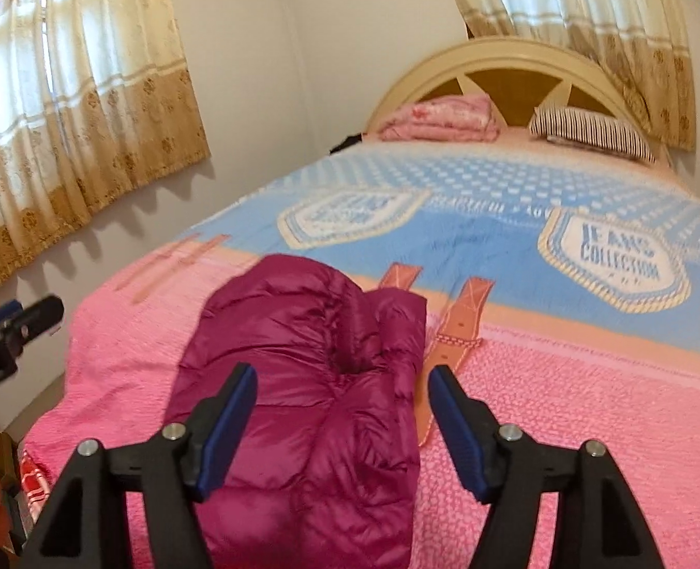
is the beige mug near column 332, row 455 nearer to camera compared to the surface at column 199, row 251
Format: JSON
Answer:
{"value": null}
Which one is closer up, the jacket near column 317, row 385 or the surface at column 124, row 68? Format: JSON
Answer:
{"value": "jacket near column 317, row 385"}
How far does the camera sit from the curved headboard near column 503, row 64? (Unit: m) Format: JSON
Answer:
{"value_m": 1.253}
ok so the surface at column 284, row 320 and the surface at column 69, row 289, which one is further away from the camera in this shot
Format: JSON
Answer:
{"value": "surface at column 69, row 289"}
